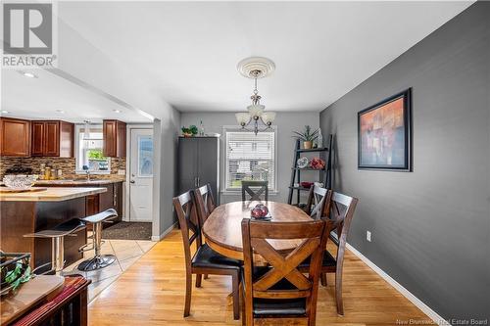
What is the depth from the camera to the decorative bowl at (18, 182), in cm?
259.2
